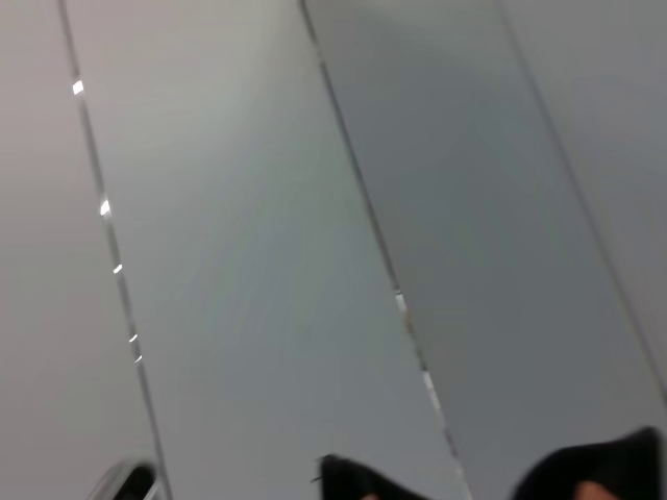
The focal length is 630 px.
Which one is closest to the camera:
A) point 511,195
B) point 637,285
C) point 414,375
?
point 637,285

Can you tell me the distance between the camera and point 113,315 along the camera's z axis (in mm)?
833

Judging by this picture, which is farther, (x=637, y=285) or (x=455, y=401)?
(x=455, y=401)

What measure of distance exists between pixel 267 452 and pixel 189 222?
1.109 feet

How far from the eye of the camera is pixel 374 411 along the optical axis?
0.902 metres

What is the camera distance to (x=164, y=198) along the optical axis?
2.969 feet

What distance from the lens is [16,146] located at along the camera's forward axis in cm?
85.4

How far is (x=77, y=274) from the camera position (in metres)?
0.832

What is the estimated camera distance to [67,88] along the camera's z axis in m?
0.911

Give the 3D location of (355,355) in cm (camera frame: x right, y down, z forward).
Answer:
(2.2, 15.1, 91.5)

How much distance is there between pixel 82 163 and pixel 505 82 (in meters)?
0.575

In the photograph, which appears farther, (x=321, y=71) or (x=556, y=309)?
(x=321, y=71)

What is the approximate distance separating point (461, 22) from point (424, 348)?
0.434 meters

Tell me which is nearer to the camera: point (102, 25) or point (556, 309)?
point (556, 309)

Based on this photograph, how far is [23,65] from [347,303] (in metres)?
0.570

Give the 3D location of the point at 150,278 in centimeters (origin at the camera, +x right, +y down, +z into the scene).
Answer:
(-25.9, 3.7, 86.4)

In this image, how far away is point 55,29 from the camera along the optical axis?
93.2cm

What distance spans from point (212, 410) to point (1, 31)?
611mm

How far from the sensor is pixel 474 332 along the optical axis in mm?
825

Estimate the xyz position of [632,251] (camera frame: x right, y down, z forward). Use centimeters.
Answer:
(29.9, 0.0, 65.3)

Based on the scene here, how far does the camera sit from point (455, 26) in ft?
2.659

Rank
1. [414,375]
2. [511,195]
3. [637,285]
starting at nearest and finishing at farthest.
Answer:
[637,285]
[511,195]
[414,375]

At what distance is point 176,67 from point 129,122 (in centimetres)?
11.6
